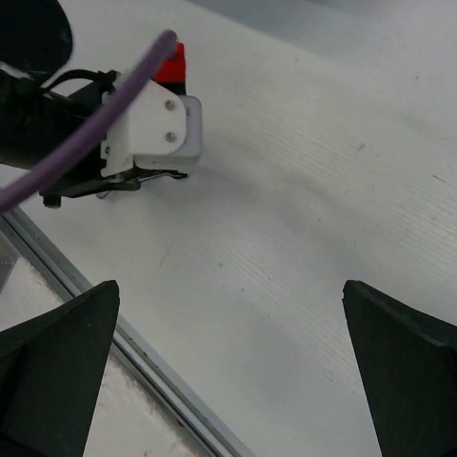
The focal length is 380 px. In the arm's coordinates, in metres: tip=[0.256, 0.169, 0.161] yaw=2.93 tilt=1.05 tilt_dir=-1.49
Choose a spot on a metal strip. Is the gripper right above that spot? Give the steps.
Metal strip: at (16, 230)
Spot straight below the gripper: (329, 284)
Offset right in the image ~ -0.406 m
Offset up in the image ~ 0.073 m
Image right, in the arm's axes = (cos(yaw), sin(yaw)) = (cos(2.93), sin(2.93)) = (-0.978, 0.210)
Image up, in the arm's axes = (-sin(yaw), cos(yaw)) = (-0.210, -0.978)
Move = offset right * image right + offset up * image up = -0.406 * (-0.978, 0.210) + 0.073 * (-0.210, -0.978) = (0.382, -0.157) m
Target = tip + move = (0.256, 0.169) + (0.382, -0.157) = (0.638, 0.012) m
Distance to move = sqrt(0.382**2 + (-0.157)**2) = 0.413 m
Lined up (within 0.02 m)? 0.413 >= 0.02, so no
